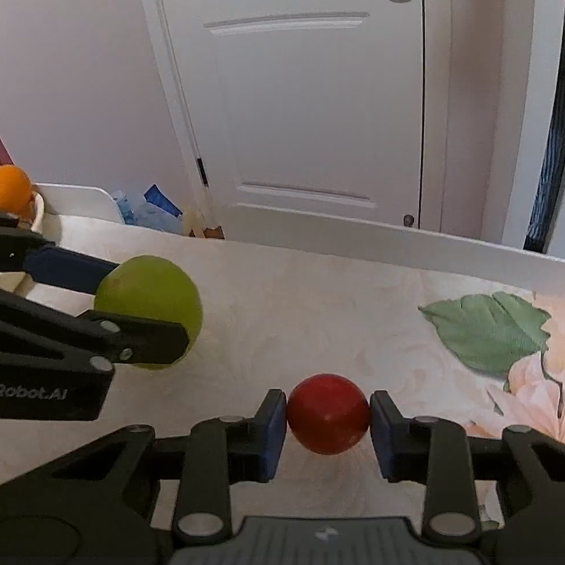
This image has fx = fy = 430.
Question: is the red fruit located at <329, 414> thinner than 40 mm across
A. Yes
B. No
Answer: A

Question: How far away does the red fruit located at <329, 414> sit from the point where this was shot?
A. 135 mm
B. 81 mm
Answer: A

